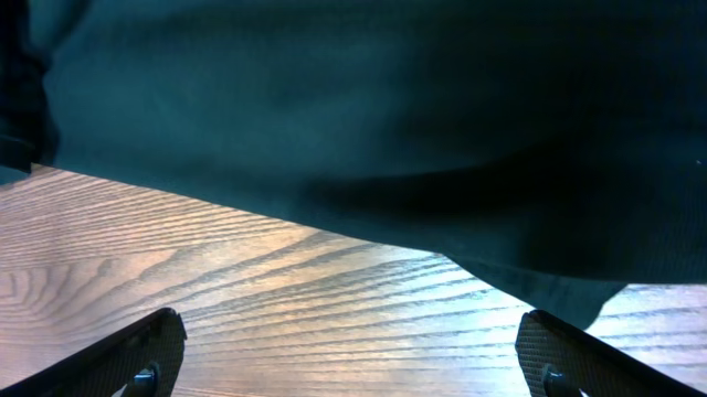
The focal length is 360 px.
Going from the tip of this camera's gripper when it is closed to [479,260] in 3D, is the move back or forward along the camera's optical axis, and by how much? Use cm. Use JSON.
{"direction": "forward", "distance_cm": 3.6}

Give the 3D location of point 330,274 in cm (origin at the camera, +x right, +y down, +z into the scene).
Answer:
(-1.0, 3.9, 18.0)

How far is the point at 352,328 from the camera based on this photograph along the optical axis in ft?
0.621

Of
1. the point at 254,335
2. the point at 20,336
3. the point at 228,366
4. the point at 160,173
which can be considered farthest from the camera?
the point at 20,336

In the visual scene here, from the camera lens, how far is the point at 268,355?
0.737 feet

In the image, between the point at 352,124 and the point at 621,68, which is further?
the point at 352,124

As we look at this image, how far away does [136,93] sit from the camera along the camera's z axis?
16.9cm

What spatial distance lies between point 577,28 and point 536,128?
0.031 m

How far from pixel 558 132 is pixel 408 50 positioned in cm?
5.8

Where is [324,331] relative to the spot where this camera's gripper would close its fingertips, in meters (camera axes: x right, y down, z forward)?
(-0.014, 0.040, 0.104)

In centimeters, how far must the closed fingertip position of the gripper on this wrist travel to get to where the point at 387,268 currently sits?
7.4

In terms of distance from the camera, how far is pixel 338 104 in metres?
0.141

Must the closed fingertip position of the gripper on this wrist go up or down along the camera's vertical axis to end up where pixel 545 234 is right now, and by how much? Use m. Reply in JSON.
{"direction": "up", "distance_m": 0.022}

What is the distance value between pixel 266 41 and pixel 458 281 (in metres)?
0.128

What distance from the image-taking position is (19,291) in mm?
314

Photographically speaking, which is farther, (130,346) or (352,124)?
(352,124)

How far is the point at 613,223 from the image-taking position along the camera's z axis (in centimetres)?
11.5

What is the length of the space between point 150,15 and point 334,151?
0.099 meters

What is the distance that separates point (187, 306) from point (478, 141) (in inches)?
8.17

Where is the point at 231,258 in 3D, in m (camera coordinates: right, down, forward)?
(-0.067, 0.035, 0.201)

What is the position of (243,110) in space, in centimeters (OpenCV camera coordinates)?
(-4.6, -3.7, 15.5)

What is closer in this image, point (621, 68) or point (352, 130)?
point (621, 68)

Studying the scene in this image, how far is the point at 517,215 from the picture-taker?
0.407ft

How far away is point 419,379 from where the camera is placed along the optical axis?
18.8 cm

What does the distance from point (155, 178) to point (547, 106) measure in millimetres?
179

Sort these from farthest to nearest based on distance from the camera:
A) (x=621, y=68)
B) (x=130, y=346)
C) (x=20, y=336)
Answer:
(x=20, y=336)
(x=621, y=68)
(x=130, y=346)

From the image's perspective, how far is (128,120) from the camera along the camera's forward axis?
0.176 m
